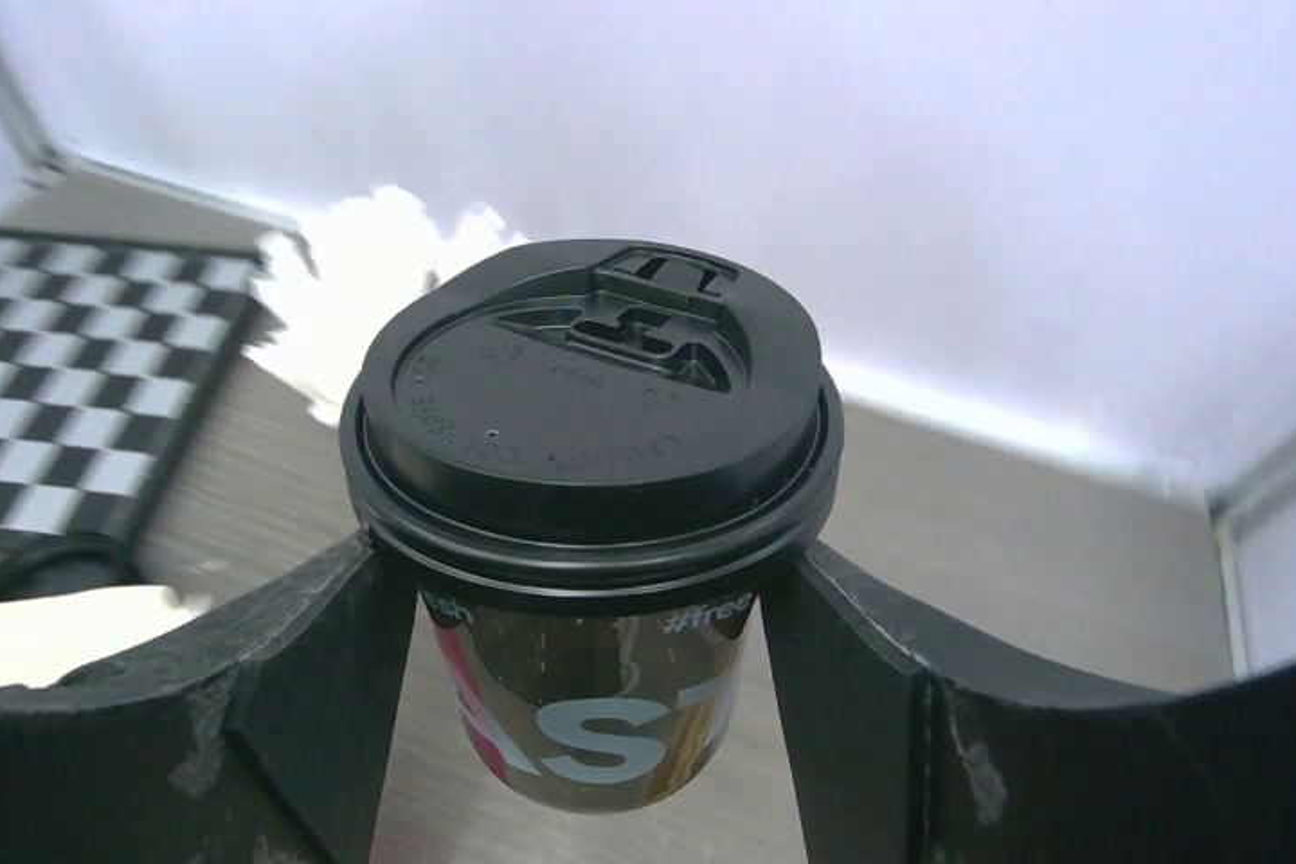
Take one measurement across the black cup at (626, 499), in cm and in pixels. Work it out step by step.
Physical span ≈ 9.8 cm
Edge pixels: (502, 252), (730, 707)
Span in the image = √((730 − 502)² + (707 − 252)²) = 509 px
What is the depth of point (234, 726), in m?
0.07
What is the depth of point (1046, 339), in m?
0.58
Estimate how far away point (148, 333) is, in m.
0.64
